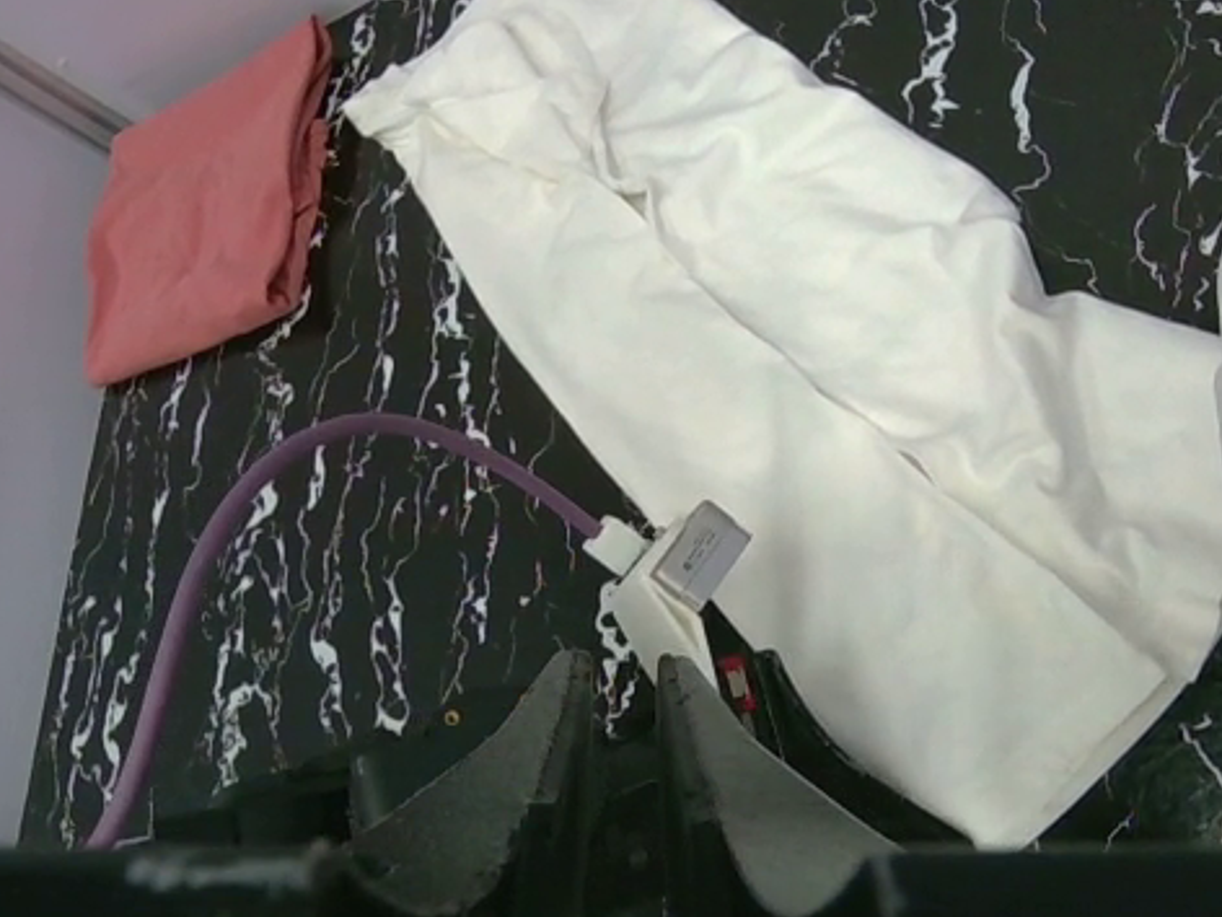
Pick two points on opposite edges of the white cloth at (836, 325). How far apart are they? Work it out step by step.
Physical span: about 22.3 cm
Edges: (650, 515), (982, 177)
Span in the image = sqrt((982 - 650)^2 + (515 - 177)^2) = 474 px
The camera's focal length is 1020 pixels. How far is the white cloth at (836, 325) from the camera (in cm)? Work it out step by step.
Depth = focal length * physical span / span in the image = 1020 * 22.3 / 474 = 48.0 cm
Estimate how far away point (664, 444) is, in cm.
52.6
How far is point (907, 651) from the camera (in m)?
0.43
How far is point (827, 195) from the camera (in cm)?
50.9
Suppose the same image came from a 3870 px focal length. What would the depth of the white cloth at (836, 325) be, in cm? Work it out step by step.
Depth = focal length * physical span / span in the image = 3870 * 22.3 / 474 = 182.1 cm
